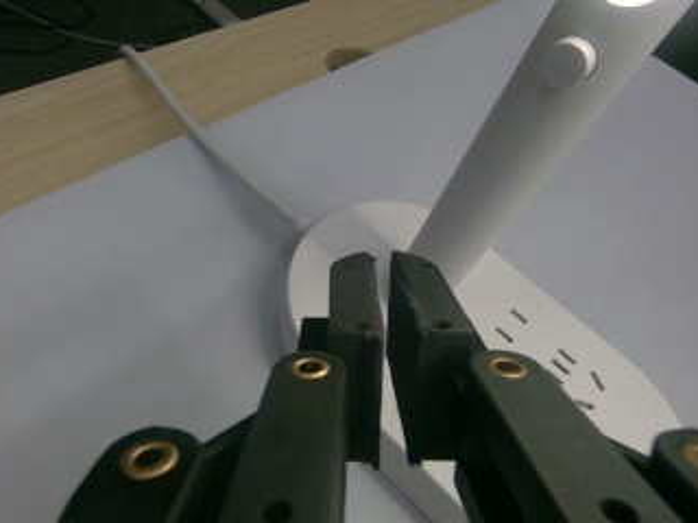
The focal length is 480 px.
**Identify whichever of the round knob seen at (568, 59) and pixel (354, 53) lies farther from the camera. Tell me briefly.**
Pixel (354, 53), I'd say.

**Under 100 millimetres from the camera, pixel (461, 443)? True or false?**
true

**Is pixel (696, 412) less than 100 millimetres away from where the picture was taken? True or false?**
false

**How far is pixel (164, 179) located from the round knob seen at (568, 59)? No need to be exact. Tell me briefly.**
Estimated: 193 millimetres.

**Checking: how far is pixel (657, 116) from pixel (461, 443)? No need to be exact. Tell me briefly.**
392 millimetres

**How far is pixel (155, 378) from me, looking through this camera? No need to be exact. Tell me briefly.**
180 millimetres, roughly.

